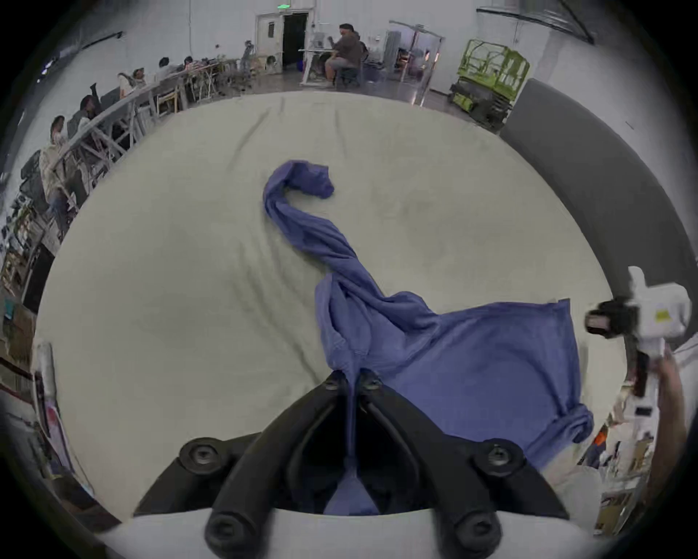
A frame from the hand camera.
Point x=481, y=188 or point x=346, y=283: which one is farther away from the camera?
Point x=481, y=188.

What is the distance between the camera and point x=212, y=306?
21.1 centimetres.

How far is point x=273, y=134 to point x=376, y=278?
45.8 centimetres.

Is point x=273, y=158 nearer to the camera than point x=273, y=134, or the other way round?
Point x=273, y=158.

Along the viewing direction, how far away is point x=438, y=264?
28.0 centimetres.

What's the range from the camera to point x=376, y=278?
25.5 centimetres.

